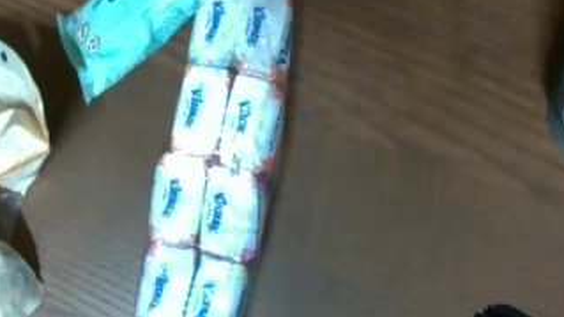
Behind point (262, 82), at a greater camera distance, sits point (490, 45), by 0.080 m.
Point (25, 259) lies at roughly 0.389 m from the camera.
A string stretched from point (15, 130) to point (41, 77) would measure 0.071 m.
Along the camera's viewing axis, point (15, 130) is 0.337 m out.
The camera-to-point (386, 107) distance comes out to 0.407 m.
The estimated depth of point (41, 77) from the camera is 0.394 m.
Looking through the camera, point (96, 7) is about 0.355 m away.
